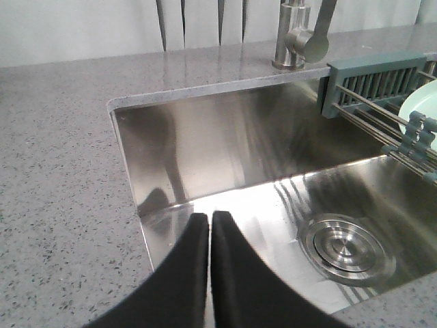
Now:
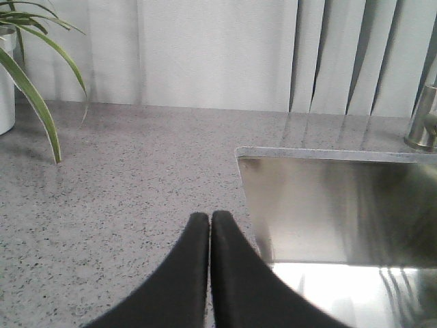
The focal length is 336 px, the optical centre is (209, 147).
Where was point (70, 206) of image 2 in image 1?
out of view
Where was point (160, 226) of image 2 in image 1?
[20, 208]
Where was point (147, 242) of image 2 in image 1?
[7, 231]
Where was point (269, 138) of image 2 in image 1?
[144, 83]
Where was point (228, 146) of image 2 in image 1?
[99, 100]
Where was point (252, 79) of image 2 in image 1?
[116, 20]
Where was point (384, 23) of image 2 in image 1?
out of view
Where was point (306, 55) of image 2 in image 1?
out of view
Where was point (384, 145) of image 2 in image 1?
[255, 70]
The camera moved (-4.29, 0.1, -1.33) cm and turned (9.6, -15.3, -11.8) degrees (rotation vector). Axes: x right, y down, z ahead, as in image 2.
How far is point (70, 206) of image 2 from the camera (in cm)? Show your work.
Same point in image 1: out of view, so can't triangulate
Depth ≈ 33.4 cm
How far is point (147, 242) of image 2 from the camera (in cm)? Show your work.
Same point in image 1: (7, 231)
Lens distortion: small
Corrected for the turn = (7, 231) rotated by (-9.6, 15.3, 11.8) degrees = (91, 248)
Parallax in x = 91 - 147 = -56 px
Pixels from centre = 91 - 209 = -118 px
Depth = (focal length * move right - pixels from centre * move ahead) / parallax = (336 * (-4.29) - (-118) * (-1.33)) / (-56) = (-1441.44 - 156.94) / (-56) = -1598.38 / (-56) = 28.5 cm
